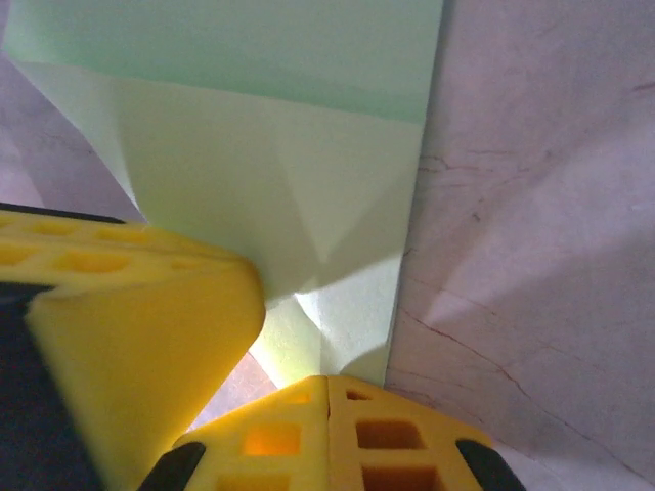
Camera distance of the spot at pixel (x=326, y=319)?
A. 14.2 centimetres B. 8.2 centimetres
B.
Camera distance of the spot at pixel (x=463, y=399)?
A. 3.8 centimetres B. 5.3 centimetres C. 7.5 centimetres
C.
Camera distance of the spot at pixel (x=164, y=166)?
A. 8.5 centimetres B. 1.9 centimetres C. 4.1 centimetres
A.
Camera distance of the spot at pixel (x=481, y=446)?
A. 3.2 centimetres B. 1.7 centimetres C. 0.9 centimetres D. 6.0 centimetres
D.
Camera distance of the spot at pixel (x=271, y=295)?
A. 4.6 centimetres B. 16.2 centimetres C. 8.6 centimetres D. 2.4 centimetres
C.
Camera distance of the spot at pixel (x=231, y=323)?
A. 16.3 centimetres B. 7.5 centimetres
B.
